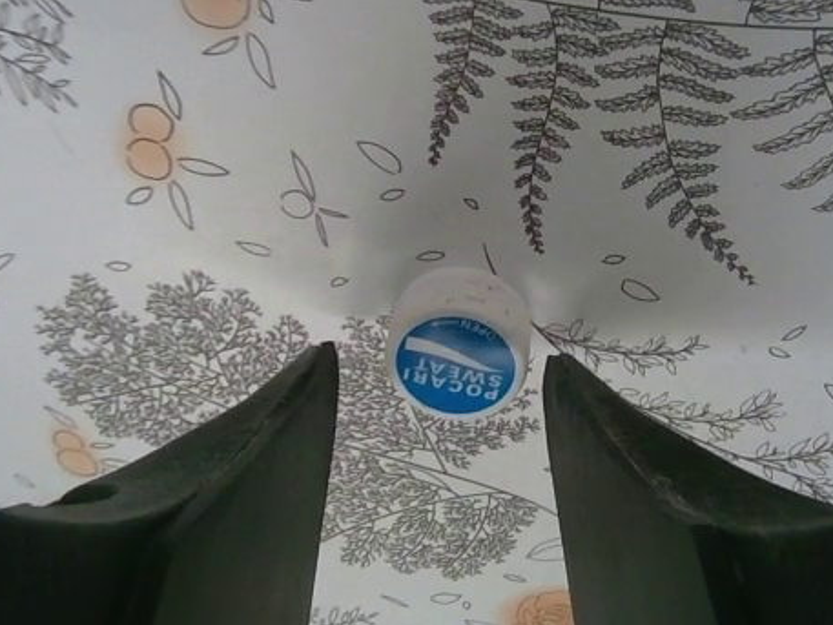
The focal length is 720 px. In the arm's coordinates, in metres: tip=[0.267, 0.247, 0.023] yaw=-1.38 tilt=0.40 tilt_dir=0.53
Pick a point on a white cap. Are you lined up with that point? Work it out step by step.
White cap: at (462, 339)
Going straight down, the gripper lands at: (439, 364)
Error right in the image ≈ 0.005 m
Error up in the image ≈ 0.012 m
Image right, in the arm's axes = (cos(yaw), sin(yaw)) = (cos(-1.38), sin(-1.38)) = (0.190, -0.982)
Image up, in the arm's axes = (-sin(yaw), cos(yaw)) = (0.982, 0.190)
Move = error right × image right + error up × image up = 0.005 × (0.190, -0.982) + 0.012 × (0.982, 0.190) = (0.013, -0.003) m
Goal = tip + move = (0.267, 0.247) + (0.013, -0.003) = (0.280, 0.244) m
Distance to move = √(0.013² + (-0.003)²) = 0.013 m
Lined up (within 0.02 m)? 0.013 < 0.02, so yes
